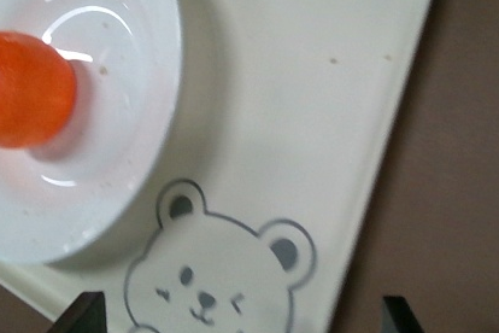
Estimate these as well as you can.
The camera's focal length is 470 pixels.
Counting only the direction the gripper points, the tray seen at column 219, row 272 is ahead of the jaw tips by 3.4 inches.
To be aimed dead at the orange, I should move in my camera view up.
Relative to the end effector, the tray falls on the left.
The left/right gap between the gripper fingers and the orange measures 5.8 inches left.
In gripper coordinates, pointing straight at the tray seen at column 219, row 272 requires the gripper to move down.
